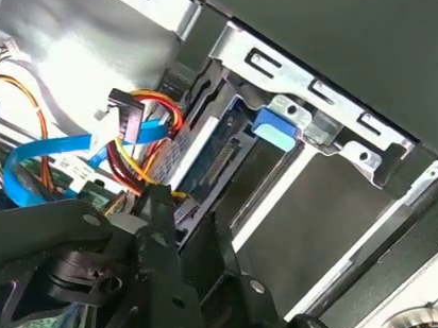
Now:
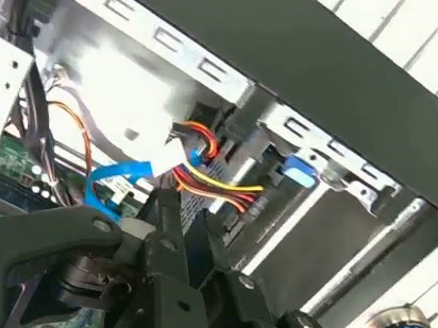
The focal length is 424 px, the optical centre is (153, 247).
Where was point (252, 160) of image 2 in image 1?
[215, 121]
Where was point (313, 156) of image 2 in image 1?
[291, 108]
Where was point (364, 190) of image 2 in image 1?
[364, 153]
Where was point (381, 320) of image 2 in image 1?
[398, 322]
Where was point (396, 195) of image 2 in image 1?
[407, 157]
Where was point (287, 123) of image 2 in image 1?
[250, 58]
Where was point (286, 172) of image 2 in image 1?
[258, 132]
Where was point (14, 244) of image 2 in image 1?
on the gripper
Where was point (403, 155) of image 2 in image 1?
[415, 97]
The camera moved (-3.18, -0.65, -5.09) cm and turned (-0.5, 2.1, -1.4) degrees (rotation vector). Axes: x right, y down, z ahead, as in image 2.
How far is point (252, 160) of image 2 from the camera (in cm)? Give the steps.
In image 1: (215, 121)
Lens distortion: small
Without the rotation = (215, 121) rotated by (0.5, -2.1, 1.4) degrees = (202, 119)
Parallax in x = 202 - 252 = -50 px
Pixels from centre = 202 - 153 = 49 px
Depth = (focal length * move right - pixels from centre * move ahead) / parallax = (424 * (-3.18) - 49 * (-5.09)) / (-50) = (-1348.32 - (-249.41)) / (-50) = -1098.91 / (-50) = 22.0 cm
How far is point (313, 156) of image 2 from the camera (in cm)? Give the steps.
In image 1: (291, 108)
Lens distortion: small
Without the rotation = (291, 108) rotated by (0.5, -2.1, 1.4) degrees = (278, 109)
Parallax in y = 109 - 156 = -47 px
Pixels from centre = 109 - 247 = -138 px
Depth = (focal length * move down - pixels from centre * move ahead) / parallax = (424 * (-0.65) - (-138) * (-5.09)) / (-47) = (-275.6 - 702.42) / (-47) = -978.02 / (-47) = 20.8 cm
